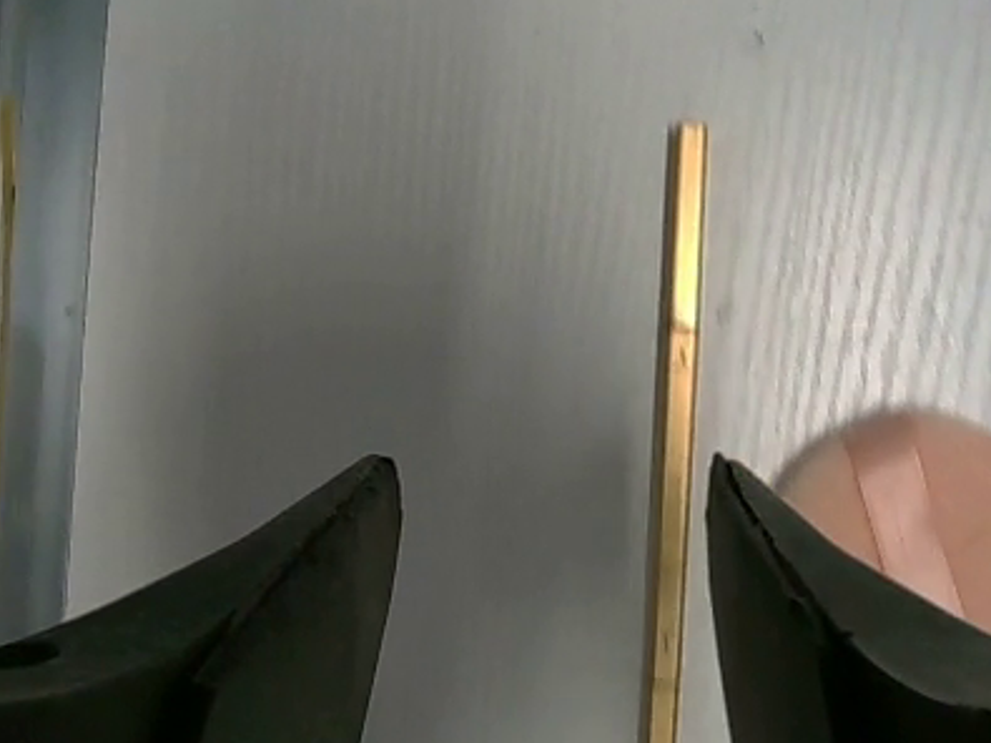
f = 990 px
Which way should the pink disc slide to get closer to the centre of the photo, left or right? left
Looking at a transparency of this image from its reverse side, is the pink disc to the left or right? left
